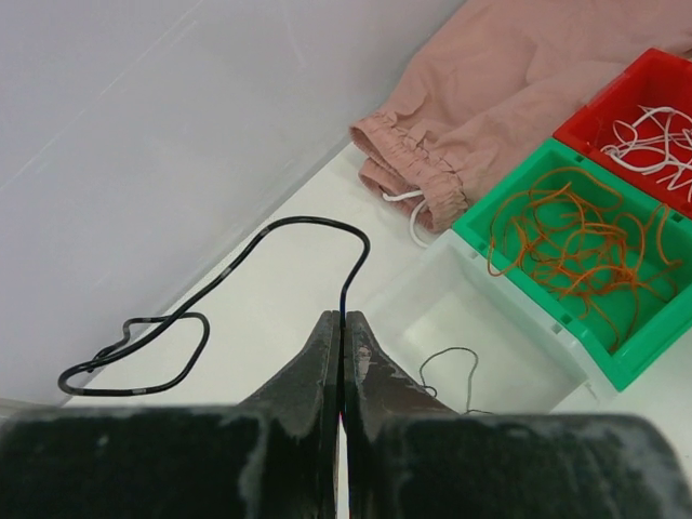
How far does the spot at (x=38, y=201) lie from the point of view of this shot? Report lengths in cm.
It's 46.1 cm away.
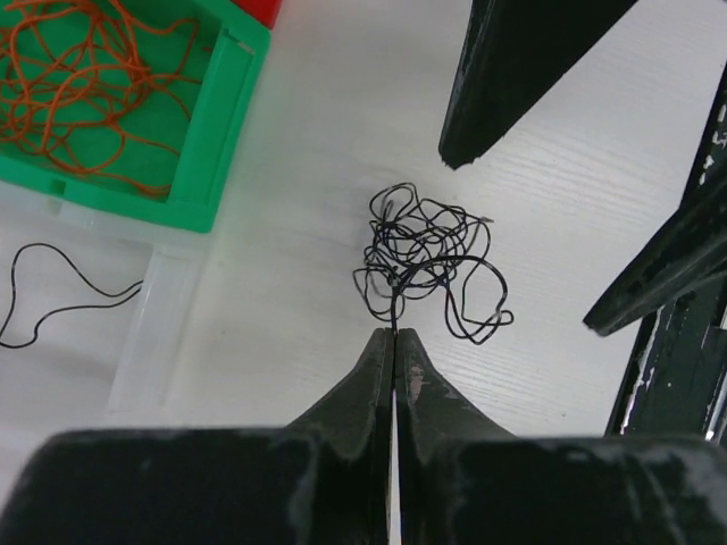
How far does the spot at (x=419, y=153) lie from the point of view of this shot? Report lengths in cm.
It's 31.3 cm away.
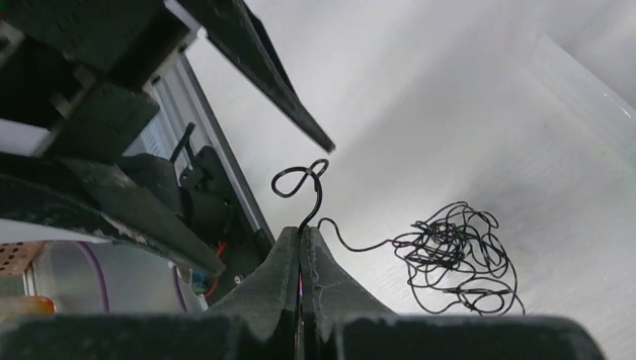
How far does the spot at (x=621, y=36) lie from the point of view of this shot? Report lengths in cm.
It's 31.3 cm away.
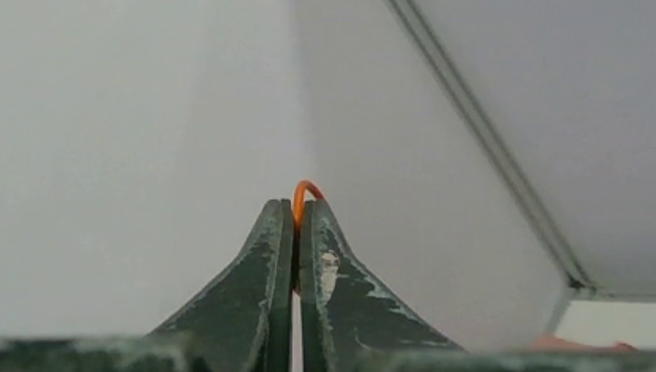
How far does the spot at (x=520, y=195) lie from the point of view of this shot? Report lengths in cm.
It's 112.7 cm away.
